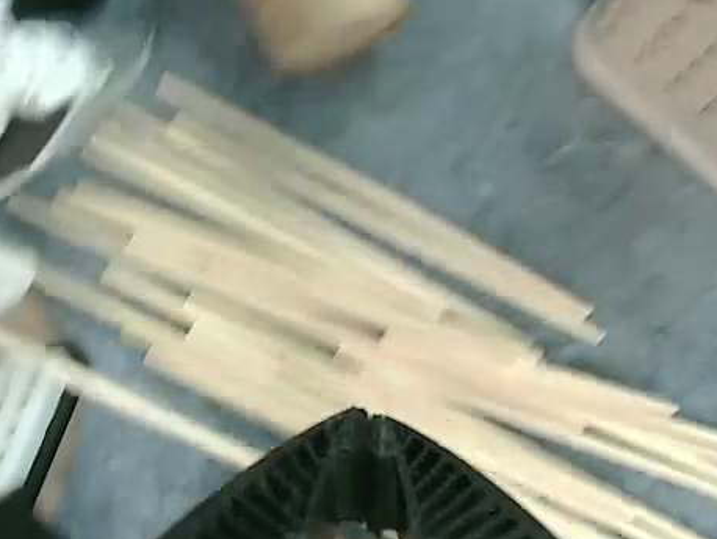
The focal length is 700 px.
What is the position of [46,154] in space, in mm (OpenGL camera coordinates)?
(-87, 32, -207)

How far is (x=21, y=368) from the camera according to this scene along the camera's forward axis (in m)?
0.278

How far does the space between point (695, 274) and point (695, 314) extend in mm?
16

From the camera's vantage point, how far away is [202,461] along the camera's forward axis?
11.05 inches

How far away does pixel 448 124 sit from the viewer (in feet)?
0.948

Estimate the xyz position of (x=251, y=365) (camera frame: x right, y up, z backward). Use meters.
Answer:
(-0.041, -0.037, -0.276)

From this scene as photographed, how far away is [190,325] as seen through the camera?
282 millimetres

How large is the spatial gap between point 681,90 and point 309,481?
21.5 centimetres

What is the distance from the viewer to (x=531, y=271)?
281mm

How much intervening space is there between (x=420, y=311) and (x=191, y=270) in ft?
0.301

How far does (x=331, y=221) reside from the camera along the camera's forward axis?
28.5 cm

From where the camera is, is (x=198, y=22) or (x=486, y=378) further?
(x=198, y=22)

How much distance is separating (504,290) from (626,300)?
0.050 m

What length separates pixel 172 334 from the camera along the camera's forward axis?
0.924 feet

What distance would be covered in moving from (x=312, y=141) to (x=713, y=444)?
201 millimetres

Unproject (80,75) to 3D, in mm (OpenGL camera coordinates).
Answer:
(-74, 52, -199)

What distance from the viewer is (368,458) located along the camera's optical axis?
0.121 metres

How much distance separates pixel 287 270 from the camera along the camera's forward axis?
28.2 centimetres

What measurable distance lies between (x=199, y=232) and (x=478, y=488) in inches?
7.99
